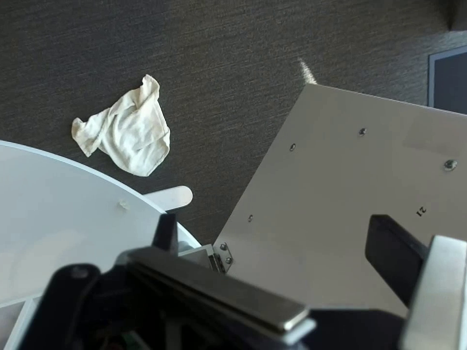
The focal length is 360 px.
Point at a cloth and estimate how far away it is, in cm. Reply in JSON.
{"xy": [132, 129], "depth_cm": 124.3}
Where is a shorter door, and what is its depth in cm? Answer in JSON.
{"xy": [331, 194], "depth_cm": 32.2}
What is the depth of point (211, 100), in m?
1.278
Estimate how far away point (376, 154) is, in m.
0.292
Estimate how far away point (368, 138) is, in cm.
30.9
